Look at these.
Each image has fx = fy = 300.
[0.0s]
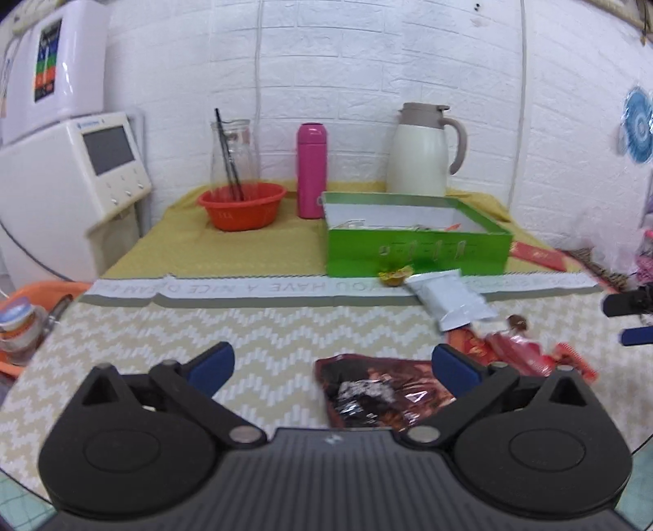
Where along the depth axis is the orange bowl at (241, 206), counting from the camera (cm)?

around 49.3 cm

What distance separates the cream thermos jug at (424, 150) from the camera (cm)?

around 54.4 cm

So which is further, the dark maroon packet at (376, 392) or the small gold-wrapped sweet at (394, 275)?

the small gold-wrapped sweet

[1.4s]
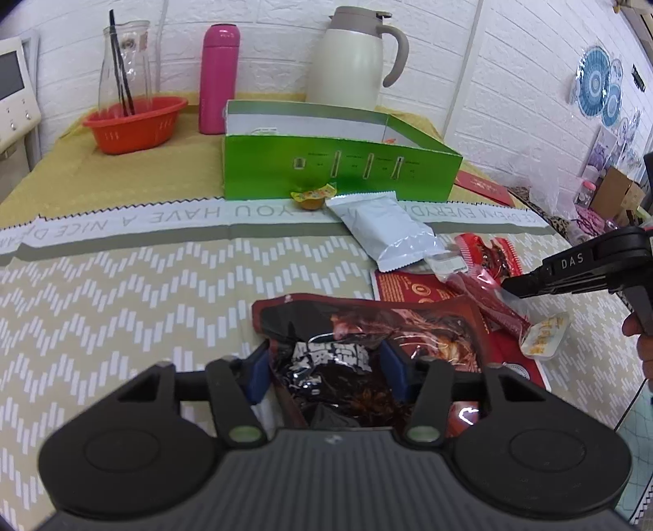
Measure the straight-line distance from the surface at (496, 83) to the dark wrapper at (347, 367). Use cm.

around 83.1 cm

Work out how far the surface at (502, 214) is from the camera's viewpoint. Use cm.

around 39.6 cm

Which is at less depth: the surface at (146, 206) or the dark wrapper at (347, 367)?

the dark wrapper at (347, 367)

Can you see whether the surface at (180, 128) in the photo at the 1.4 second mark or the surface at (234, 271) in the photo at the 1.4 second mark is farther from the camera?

the surface at (180, 128) in the photo at the 1.4 second mark

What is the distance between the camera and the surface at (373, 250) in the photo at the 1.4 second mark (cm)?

around 24.2 cm

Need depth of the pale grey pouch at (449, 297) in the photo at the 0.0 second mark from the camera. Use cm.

around 31.7 cm

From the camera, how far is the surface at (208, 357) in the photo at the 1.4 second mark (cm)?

around 15.4 cm

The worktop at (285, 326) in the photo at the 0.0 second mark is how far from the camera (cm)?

around 30.7 cm

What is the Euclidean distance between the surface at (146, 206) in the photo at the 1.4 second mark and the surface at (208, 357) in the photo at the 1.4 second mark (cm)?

around 18.6 cm

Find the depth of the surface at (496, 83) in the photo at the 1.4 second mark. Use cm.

around 60.9 cm

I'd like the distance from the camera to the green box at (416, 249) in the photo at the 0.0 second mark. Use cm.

around 38.7 cm

